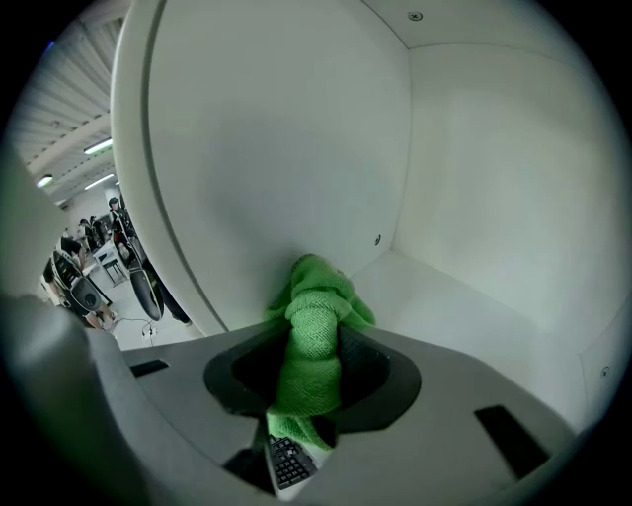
Q1. For this image, determine the depth of point x=448, y=274. Answer in inches.
A1. 6.5 inches.

Q2. How far away from the viewer does the green cloth @ x=319, y=310 sit (inches)?
A2. 3.5 inches.

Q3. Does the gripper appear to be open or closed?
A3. Closed around the item it holds.

Q4. What's the range from the camera to point x=431, y=287 (inches)?
A4. 6.0 inches.

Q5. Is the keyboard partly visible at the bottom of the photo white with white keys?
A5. No, its keys are black.

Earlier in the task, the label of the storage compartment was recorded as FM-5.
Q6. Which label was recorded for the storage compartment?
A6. FM-5

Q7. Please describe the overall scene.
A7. A wide-angle view from a gripper shows a bunched green textile in front of plain white panels that form an enclosed space. Part of a keyboard is visible near the bottom. To the left, a room with ceiling lights, chairs and several people can be seen.

Q8. Find the depth of point x=211, y=164. Answer in inches.
A8. 2.7 inches.

